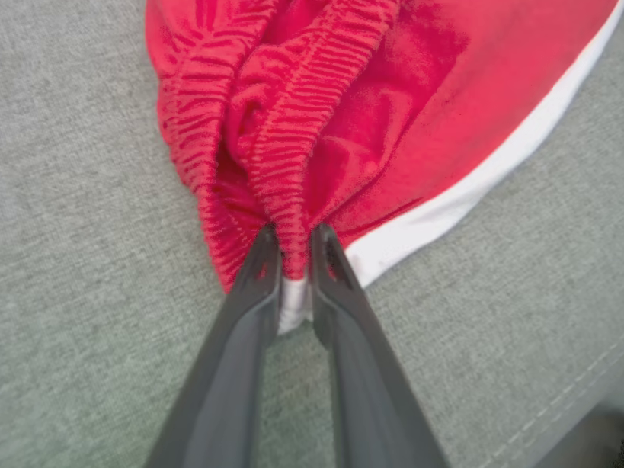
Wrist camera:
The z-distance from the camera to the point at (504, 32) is 13.8 cm.
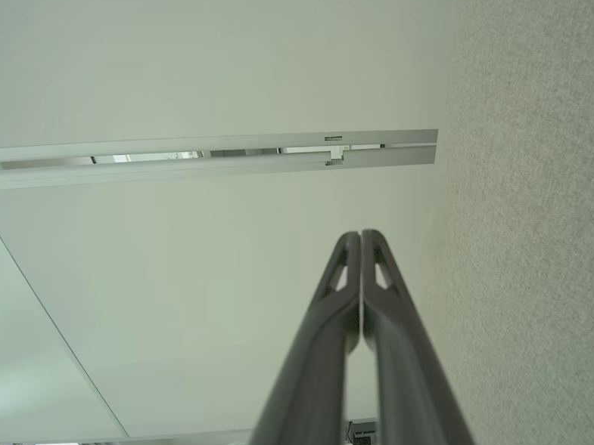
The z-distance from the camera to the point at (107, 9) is 65.9 cm.
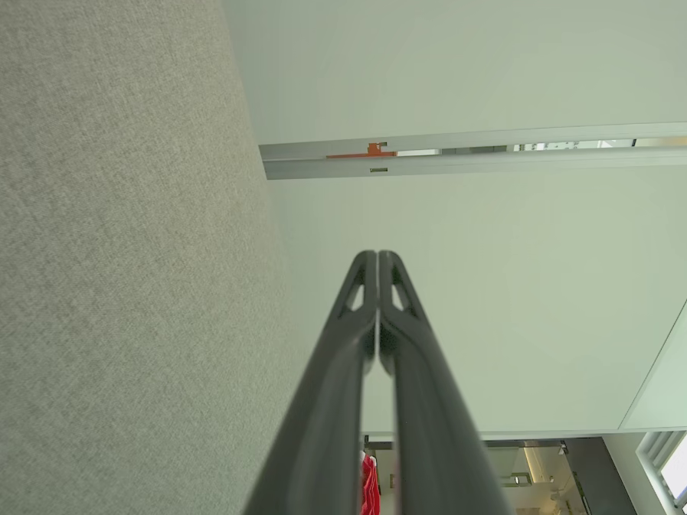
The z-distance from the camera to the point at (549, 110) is 64.1 cm.
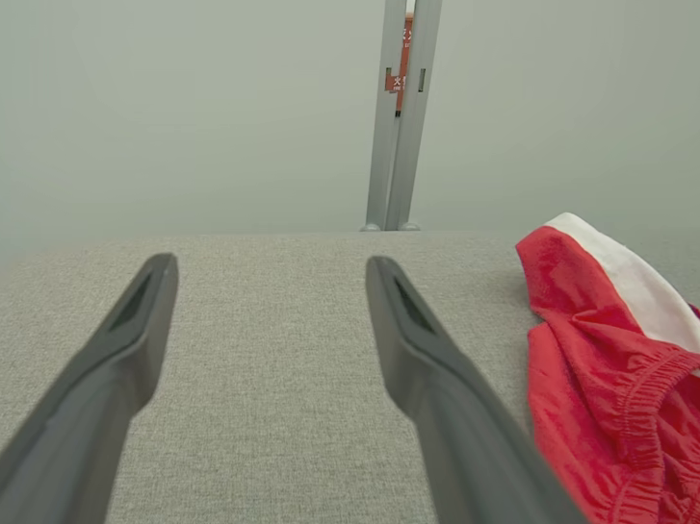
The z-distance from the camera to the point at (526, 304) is 40.6 cm.
